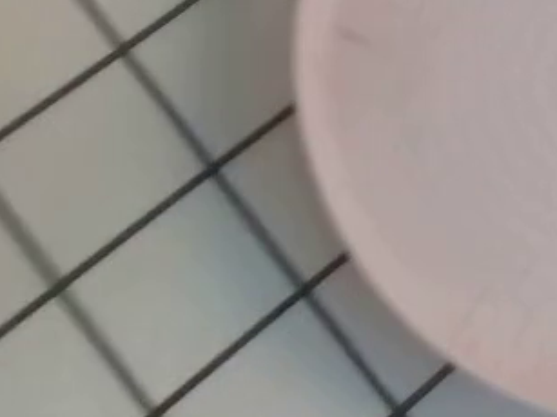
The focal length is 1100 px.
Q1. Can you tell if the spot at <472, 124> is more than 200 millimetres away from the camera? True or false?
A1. True.

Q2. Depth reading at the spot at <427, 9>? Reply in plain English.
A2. It's roughly 338 millimetres from the lens.

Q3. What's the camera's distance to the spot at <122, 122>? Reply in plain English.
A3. It's 335 millimetres away.

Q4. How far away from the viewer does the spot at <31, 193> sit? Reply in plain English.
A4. Close to 323 millimetres.

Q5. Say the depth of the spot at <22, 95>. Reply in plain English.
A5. The depth is 331 millimetres.

